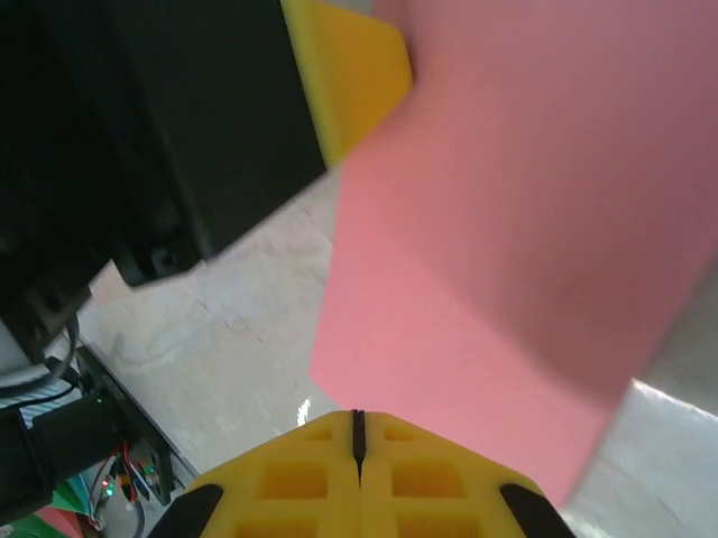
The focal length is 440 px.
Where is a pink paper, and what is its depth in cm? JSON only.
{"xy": [527, 219], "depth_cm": 10.4}
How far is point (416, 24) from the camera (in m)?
0.11
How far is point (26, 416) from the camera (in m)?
0.37
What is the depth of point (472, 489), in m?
0.06
